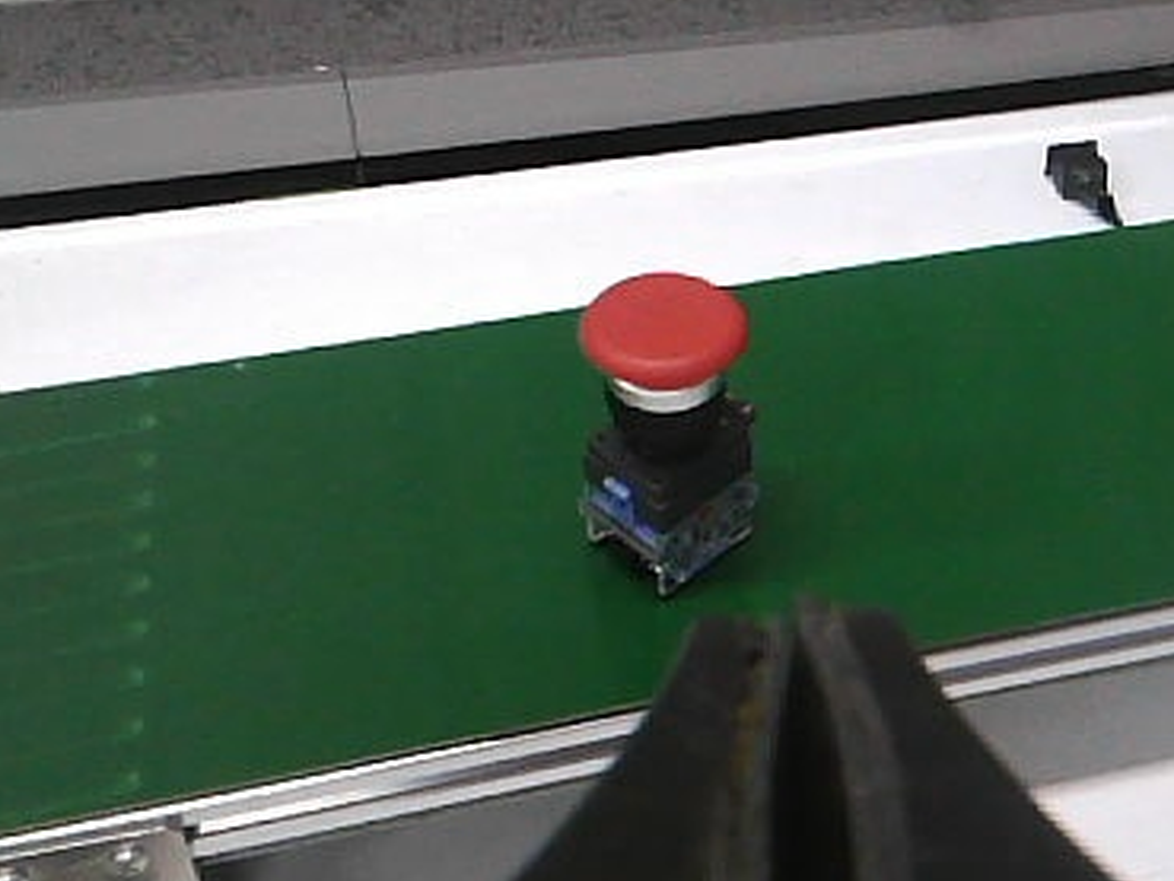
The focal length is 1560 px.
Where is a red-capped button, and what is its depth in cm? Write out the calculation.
Pixel: (663, 332)
Opposite edges: (580, 332), (746, 332)
Apparent span = 746 − 580 = 166 px
Physical span ≈ 3.7 cm
Depth = focal length × physical span ÷ apparent span = 1560 × 3.7 ÷ 166 = 34.8 cm
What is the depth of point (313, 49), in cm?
58.7
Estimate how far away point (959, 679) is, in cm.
39.0
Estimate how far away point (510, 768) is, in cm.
36.6
